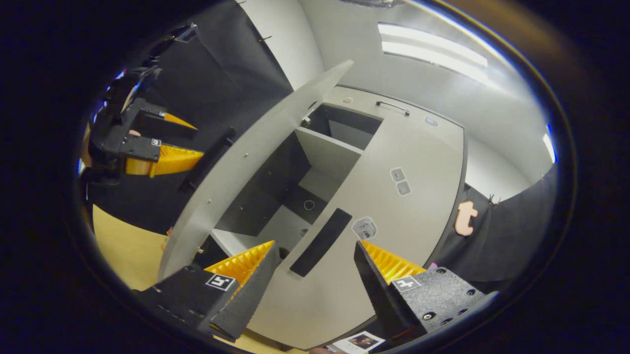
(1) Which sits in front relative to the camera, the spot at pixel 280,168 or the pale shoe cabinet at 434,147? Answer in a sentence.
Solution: Checking the spot at pixel 280,168 against the pale shoe cabinet at 434,147, the one with less depth is the pale shoe cabinet at 434,147.
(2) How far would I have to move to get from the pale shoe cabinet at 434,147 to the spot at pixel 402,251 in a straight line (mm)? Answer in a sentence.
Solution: The 3D distance between the pale shoe cabinet at 434,147 and the spot at pixel 402,251 comes to 287 mm.
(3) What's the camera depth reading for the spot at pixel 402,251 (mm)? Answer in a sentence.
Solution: The z-distance from the camera to the spot at pixel 402,251 is 227 mm.
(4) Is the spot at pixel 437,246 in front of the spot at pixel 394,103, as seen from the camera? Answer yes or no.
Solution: yes
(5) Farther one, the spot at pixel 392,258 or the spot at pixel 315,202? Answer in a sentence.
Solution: Of the spot at pixel 392,258 and the spot at pixel 315,202, the camera is farther from the spot at pixel 315,202.
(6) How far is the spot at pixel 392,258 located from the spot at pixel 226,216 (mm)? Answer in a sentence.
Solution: The spot at pixel 392,258 and the spot at pixel 226,216 are 459 mm apart.
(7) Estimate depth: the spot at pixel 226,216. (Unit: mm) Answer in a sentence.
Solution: From where the picture was taken, the spot at pixel 226,216 is about 415 mm away.
